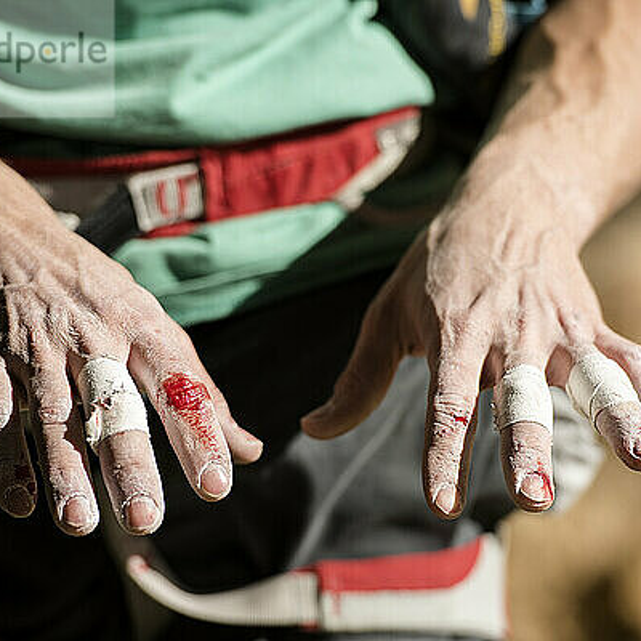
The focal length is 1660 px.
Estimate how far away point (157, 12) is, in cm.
89.6
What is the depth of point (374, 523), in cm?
100.0
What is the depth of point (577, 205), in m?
0.896
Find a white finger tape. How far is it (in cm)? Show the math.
Location: (109, 401)
Endpoints: (98, 358), (117, 433)
Size in pixels = sqrt((117 - 98)^2 + (433 - 358)^2) = 77 px
Real size: about 3.5 cm
Depth = focal length * real size / size in pixels = 1660 * 3.5 / 77 = 75.5 cm
